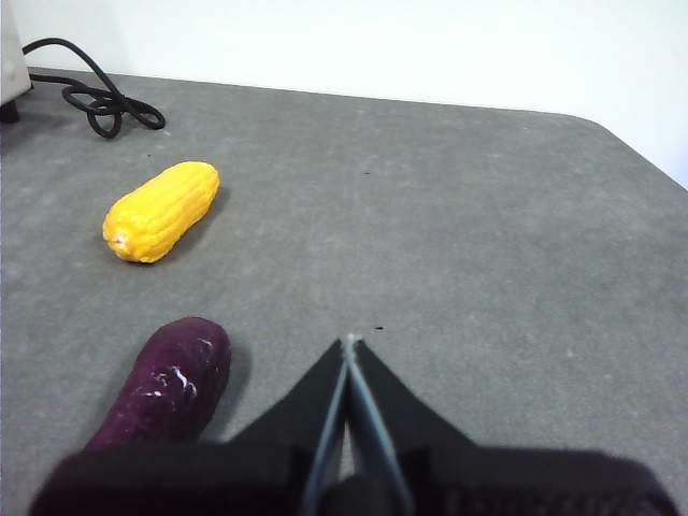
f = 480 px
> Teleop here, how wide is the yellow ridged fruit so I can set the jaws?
4.3 centimeters, roughly.
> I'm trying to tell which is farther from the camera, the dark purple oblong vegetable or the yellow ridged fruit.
The yellow ridged fruit sits farther back.
